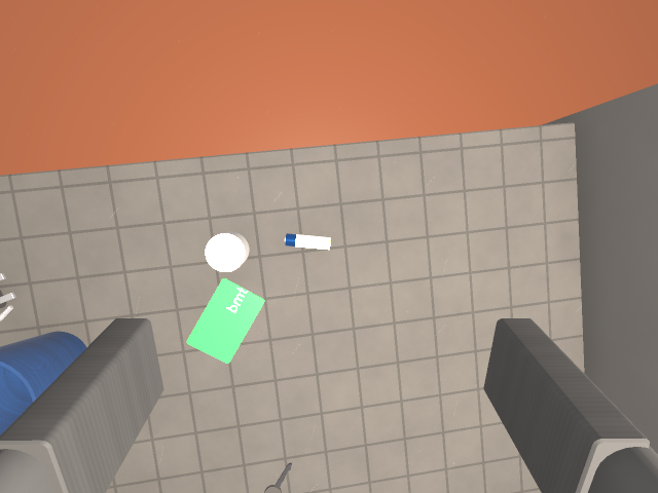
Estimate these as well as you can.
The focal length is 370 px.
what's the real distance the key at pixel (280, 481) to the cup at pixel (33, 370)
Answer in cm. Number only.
28.9

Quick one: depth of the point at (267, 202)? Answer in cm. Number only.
41.2

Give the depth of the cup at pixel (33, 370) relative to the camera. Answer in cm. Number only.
31.5

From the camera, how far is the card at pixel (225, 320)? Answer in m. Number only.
0.418

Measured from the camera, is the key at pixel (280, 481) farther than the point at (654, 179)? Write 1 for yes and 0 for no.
1

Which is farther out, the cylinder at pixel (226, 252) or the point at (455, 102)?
point at (455, 102)

